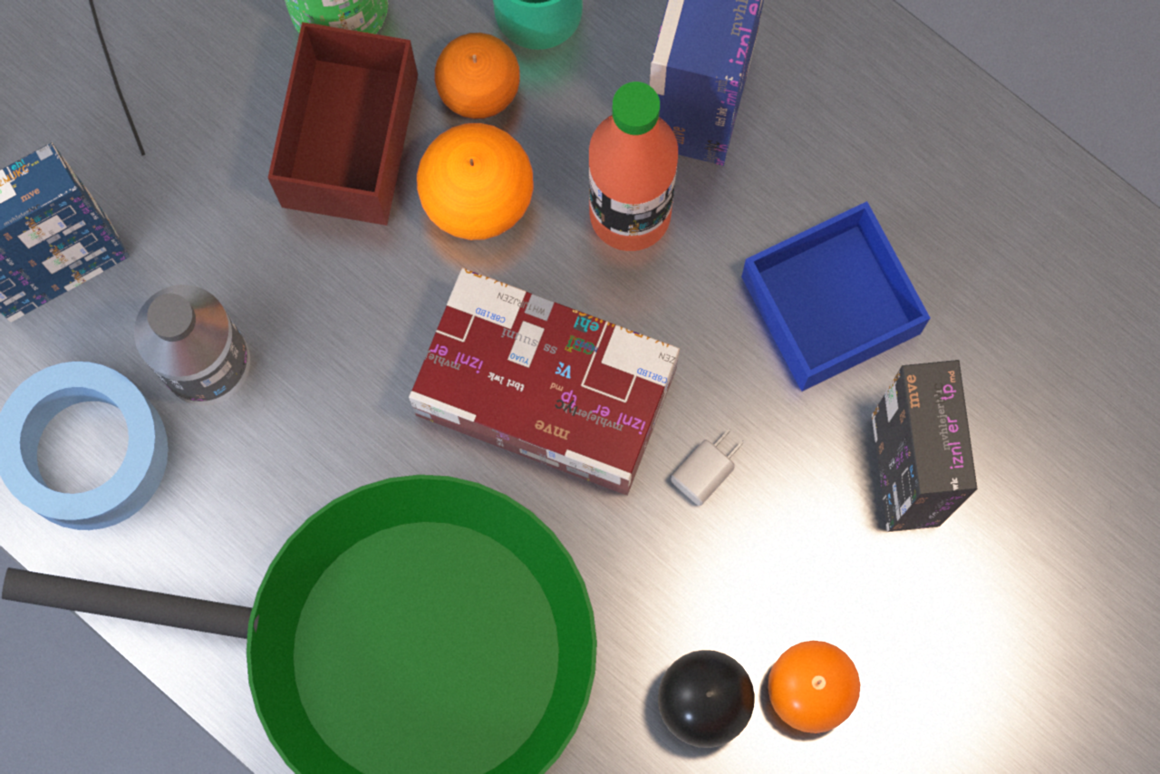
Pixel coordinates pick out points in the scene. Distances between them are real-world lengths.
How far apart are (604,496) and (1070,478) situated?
333mm

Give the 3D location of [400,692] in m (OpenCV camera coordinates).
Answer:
(-0.126, 0.214, 1.520)

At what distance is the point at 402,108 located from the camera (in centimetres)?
157.5

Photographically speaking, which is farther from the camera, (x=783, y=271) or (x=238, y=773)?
(x=238, y=773)

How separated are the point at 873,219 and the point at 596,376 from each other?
0.23 m

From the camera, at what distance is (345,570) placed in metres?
1.54

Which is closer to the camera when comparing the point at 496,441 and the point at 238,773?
the point at 496,441

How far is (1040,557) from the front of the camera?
1.54m

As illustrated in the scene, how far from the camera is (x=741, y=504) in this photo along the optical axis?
1551mm

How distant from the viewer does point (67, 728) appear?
2459 mm

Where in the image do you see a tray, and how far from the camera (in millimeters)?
[835,295], 1581 millimeters

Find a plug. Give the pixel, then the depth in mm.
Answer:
(704, 470), 1532 mm

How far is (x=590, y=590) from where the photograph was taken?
5.049ft

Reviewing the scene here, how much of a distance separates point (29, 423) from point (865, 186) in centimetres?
62.6

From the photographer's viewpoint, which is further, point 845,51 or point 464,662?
point 845,51

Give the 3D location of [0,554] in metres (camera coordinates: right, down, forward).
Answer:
(-0.666, 0.192, 2.502)

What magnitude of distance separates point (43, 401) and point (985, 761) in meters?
0.70

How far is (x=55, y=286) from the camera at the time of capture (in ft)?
5.14

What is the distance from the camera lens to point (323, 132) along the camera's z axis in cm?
161.1
